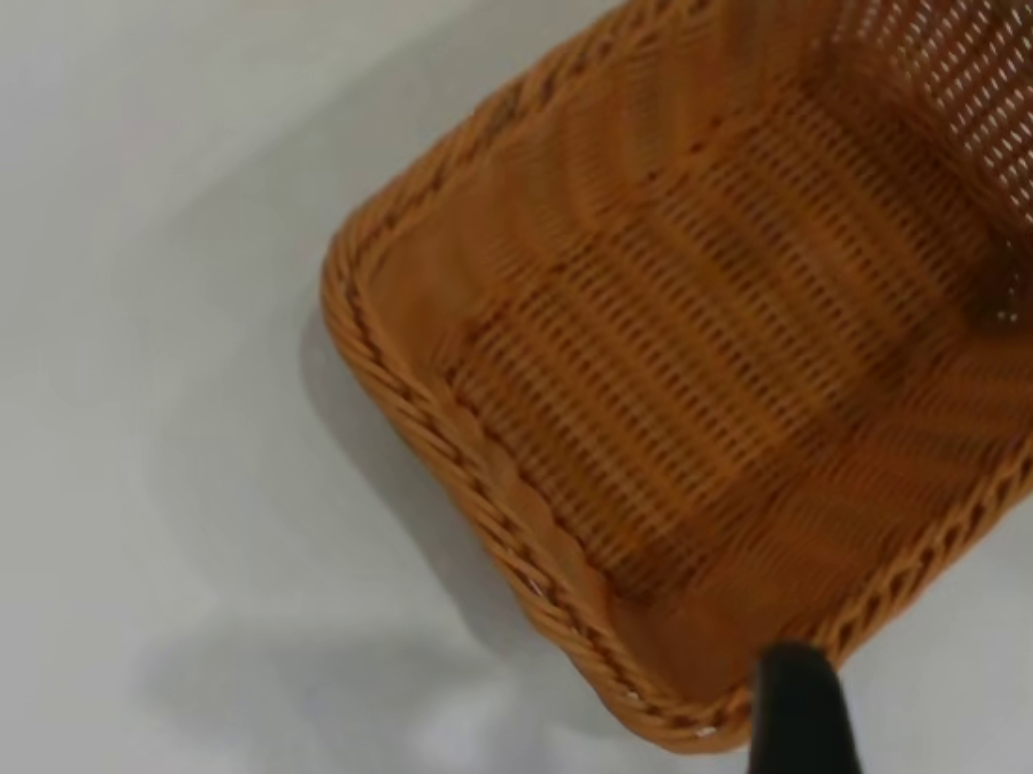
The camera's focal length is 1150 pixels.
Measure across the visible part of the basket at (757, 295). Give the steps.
Actual span: about 20.7 cm
Edge pixels: (570, 41), (986, 528)
Span in the image = sqrt((986 - 570)^2 + (528 - 41)^2) = 640 px
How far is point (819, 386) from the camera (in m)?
0.453
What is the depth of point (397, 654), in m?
0.414
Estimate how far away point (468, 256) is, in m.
0.400
